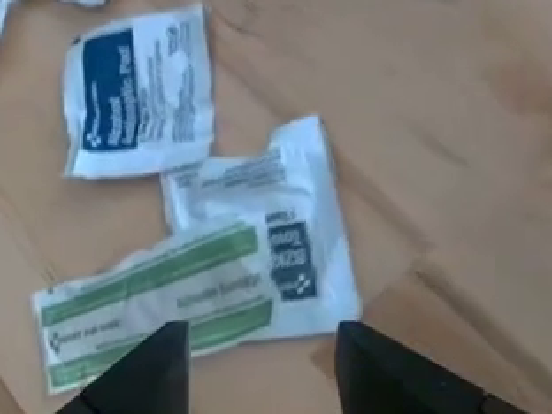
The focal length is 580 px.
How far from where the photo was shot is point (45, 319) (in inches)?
7.07

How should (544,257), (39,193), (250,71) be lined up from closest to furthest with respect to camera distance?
(544,257) < (250,71) < (39,193)

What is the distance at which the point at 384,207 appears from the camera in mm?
148

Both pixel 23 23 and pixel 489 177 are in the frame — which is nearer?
pixel 489 177

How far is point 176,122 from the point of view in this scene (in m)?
0.167

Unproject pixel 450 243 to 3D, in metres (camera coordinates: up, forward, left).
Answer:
(-0.009, 0.143, -0.041)

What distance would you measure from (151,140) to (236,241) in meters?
0.041

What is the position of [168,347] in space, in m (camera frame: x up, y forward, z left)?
(-0.023, 0.089, 0.017)

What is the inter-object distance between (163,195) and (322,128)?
0.164ft

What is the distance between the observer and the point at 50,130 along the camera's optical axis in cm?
18.4

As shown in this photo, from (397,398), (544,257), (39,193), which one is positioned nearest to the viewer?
(397,398)

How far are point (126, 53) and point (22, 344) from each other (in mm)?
101

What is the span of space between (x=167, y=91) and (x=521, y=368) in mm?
118

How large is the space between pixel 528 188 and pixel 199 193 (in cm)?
8.3

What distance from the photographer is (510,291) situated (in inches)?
5.44

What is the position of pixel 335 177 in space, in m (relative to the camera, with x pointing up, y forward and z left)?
(0.007, 0.153, -0.015)

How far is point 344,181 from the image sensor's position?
152mm

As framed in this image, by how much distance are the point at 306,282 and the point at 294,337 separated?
0.051 ft

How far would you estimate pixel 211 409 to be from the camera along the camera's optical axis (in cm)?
15.9

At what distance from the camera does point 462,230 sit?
14.2cm

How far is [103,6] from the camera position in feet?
0.588

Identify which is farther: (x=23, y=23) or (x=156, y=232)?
(x=23, y=23)

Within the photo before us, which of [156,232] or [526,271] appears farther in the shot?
[156,232]
